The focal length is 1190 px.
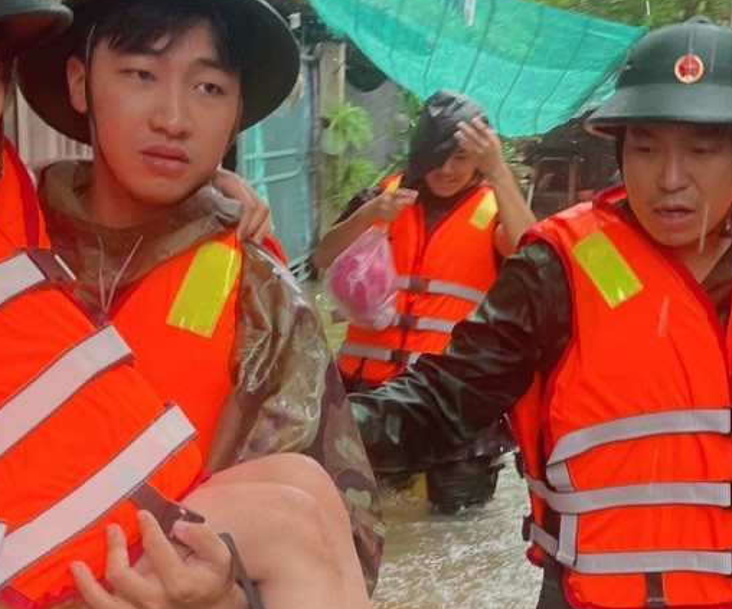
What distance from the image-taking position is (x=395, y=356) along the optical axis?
3988mm

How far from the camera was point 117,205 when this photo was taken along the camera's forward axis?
4.29 ft

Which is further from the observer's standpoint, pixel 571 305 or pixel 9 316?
pixel 571 305

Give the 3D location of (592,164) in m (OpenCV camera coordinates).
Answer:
(0.71, -0.44, 3.73)

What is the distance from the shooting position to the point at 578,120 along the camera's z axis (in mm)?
3864

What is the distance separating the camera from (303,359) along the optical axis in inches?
50.9

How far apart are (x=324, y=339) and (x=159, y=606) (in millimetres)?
346

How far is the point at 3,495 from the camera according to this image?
1.09 metres

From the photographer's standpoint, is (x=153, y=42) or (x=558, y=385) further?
(x=558, y=385)

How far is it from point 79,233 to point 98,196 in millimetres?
47

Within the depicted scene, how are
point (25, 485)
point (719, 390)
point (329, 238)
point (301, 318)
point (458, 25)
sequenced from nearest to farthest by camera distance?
point (25, 485), point (301, 318), point (719, 390), point (329, 238), point (458, 25)

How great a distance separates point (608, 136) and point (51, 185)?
42.4 inches

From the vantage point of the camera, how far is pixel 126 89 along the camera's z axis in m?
1.23

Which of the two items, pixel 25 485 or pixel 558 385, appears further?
pixel 558 385

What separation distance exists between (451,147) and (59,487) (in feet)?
9.36

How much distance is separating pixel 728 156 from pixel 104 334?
1.11 metres

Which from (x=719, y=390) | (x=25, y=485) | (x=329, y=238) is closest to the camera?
(x=25, y=485)

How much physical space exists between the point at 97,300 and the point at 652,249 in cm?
102

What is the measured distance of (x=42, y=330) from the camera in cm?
113

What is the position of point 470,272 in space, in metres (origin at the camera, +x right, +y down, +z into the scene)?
(0.35, -0.10, 3.93)

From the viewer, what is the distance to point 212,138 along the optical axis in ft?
4.13

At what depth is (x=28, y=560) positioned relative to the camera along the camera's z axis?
110 cm

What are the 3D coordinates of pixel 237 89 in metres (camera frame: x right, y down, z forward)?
(-0.14, -0.23, 1.29)
